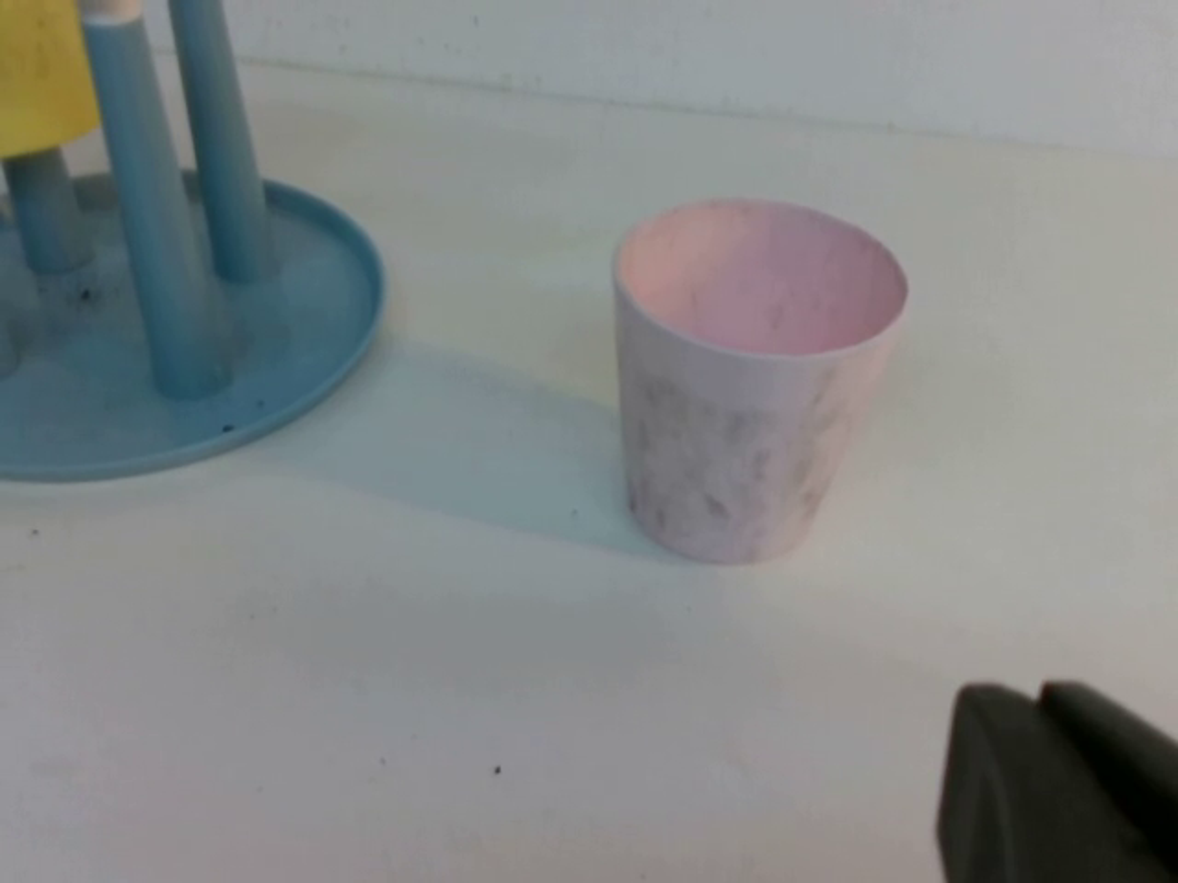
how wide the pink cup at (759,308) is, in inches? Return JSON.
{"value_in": 2.7}

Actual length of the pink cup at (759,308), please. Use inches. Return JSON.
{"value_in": 4.2}

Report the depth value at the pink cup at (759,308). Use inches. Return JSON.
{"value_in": 13.3}

